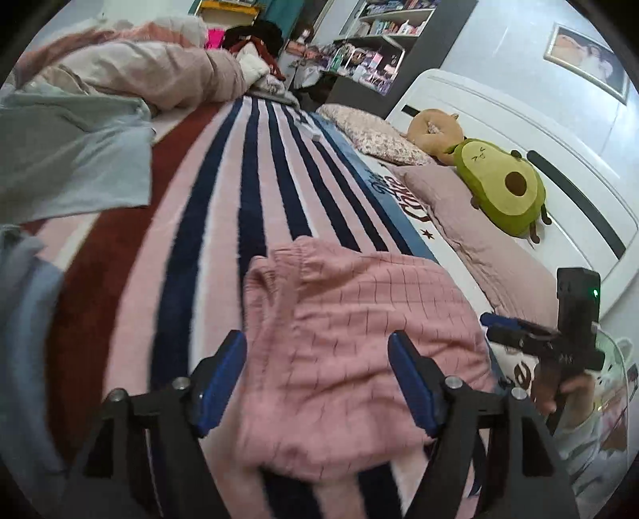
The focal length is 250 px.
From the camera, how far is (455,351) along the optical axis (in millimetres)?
191

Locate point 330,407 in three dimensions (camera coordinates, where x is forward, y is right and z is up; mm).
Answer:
(140, 8, -90)

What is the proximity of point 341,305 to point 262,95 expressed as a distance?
182.4cm

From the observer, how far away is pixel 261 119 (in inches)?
26.70

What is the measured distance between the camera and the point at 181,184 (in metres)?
0.287

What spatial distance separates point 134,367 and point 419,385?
0.172 meters

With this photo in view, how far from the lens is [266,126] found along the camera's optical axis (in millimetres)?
643

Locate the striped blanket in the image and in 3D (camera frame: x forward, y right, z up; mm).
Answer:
(256, 192), at (347, -93, 115)

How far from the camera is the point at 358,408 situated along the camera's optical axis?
142mm

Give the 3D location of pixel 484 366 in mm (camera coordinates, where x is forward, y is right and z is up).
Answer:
(190, 168, -99)

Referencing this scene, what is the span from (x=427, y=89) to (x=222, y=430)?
158.4cm

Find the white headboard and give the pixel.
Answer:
[519,132]

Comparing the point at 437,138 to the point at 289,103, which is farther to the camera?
the point at 289,103

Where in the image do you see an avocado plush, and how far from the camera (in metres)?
(503, 188), 0.562 metres

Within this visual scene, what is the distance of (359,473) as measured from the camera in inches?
5.17

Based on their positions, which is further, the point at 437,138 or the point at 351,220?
the point at 437,138

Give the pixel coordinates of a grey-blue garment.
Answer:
(72,160)

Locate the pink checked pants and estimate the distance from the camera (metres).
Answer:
(352,343), 0.169 metres

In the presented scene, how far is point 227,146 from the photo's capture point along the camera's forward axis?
1.418 feet

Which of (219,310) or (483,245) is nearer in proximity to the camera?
(219,310)

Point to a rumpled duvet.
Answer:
(152,76)

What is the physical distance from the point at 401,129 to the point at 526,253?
3.353 ft

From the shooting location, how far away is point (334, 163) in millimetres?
591
